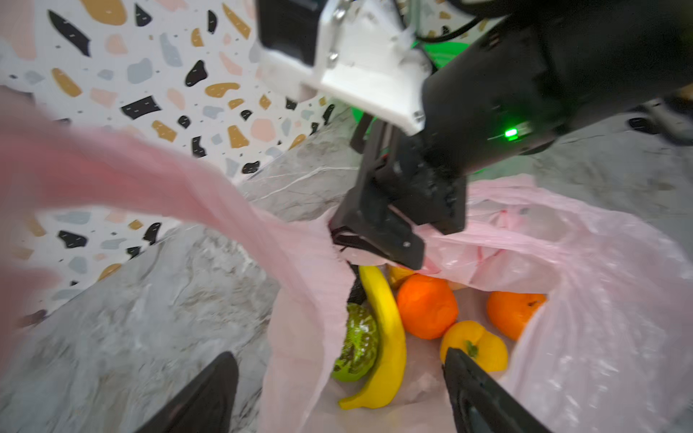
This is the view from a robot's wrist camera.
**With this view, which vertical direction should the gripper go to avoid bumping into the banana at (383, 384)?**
Up.

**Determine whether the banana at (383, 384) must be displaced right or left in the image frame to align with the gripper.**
Left.

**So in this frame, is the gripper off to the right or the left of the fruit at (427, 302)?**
Left.

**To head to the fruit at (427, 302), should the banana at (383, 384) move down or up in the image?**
Up.

